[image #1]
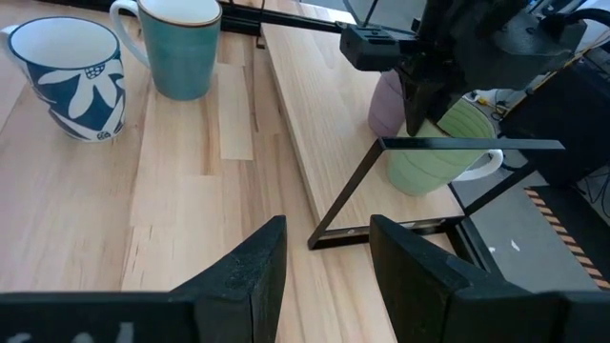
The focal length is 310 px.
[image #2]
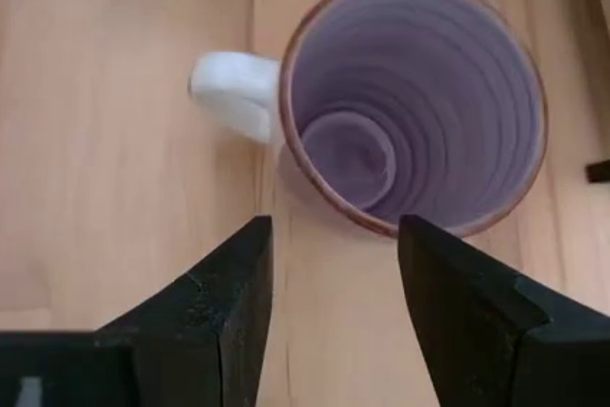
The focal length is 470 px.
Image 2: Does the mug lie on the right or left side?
Right
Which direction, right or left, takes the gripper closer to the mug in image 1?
Left
